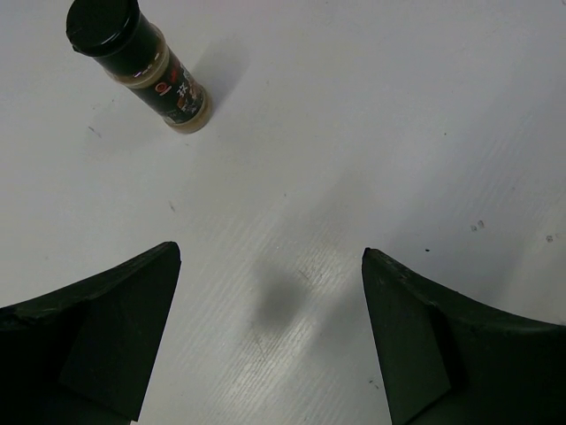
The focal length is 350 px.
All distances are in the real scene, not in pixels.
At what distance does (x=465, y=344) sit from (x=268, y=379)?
180mm

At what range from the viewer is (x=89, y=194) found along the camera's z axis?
0.276m

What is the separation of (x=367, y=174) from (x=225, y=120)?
0.114 m

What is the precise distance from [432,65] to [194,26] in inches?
7.52

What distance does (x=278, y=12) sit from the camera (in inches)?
10.73

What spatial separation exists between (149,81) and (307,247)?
0.141m

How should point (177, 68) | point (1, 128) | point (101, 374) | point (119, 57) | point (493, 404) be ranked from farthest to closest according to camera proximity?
point (1, 128), point (177, 68), point (119, 57), point (101, 374), point (493, 404)

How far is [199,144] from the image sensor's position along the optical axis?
0.264 metres

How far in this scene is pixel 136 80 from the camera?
0.198 m

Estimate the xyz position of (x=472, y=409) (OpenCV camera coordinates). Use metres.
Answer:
(0.038, 0.039, 0.069)

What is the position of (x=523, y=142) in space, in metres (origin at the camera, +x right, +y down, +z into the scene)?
(0.153, -0.047, 0.219)

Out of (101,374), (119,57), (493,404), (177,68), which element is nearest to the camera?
(493,404)

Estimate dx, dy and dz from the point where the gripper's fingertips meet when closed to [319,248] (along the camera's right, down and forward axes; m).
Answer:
(0.031, 0.005, 0.083)

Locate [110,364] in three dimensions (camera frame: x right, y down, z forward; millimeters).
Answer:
(-46, 40, 92)

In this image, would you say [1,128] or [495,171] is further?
[1,128]

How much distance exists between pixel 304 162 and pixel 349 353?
0.130 meters

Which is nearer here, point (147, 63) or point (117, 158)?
point (147, 63)

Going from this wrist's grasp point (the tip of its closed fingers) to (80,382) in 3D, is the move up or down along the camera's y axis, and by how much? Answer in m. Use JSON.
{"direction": "down", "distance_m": 0.021}

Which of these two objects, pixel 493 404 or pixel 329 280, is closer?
pixel 493 404

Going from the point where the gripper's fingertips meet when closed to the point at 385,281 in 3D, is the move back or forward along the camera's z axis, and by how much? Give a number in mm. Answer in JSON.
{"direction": "back", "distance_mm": 31}

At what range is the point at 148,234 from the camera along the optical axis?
25.9 centimetres

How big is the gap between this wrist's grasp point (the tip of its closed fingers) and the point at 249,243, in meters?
0.094

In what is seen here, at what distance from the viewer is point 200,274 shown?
0.804 ft

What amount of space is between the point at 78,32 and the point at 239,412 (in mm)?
237

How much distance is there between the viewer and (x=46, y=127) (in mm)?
298

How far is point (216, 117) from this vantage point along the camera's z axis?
266mm

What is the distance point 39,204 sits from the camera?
0.932 feet
